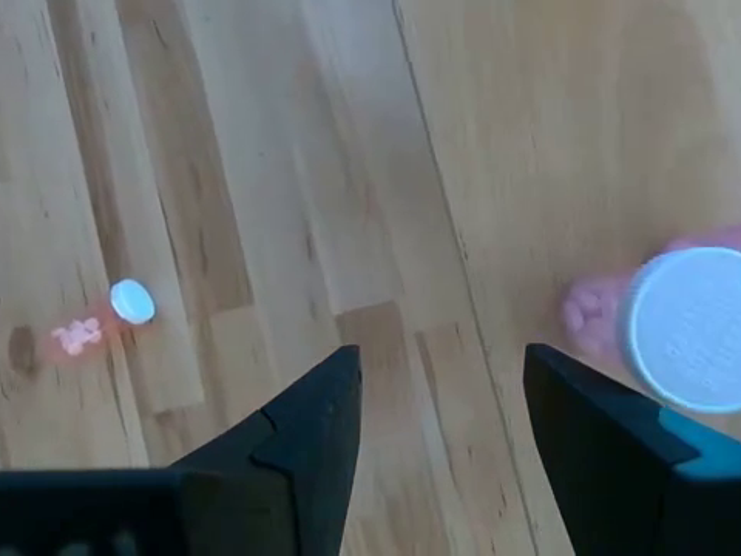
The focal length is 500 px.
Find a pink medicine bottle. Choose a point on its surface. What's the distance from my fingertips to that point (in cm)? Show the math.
Where the fingertips would meet: at (452, 364), depth ~ 10.9 cm
Pink medicine bottle: at (79, 337), depth ~ 30.4 cm
Ahead = object depth - fingertip depth = 30.4 - 10.9 = 19.5 cm
Right of the fingertips ~ -20.9 cm
Down from the fingertips ~ 1.7 cm
Total distance = sqrt(ahead**2 + right**2 + down**2) = sqrt(19.5**2 + (-20.9)**2 + 1.7**2) = 28.6 cm
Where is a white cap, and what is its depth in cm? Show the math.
Location: (131, 300)
Edges: (114, 284), (149, 319)
Size in pixels = sqrt((149 - 114)**2 + (319 - 284)**2) = 49 px
Physical size ~ 2.8 cm
Distance = focal length * physical size / size in pixels = 500 * 2.8 / 49 = 28.6 cm
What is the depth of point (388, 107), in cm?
29.5
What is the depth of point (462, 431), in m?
0.29
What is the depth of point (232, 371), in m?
0.30
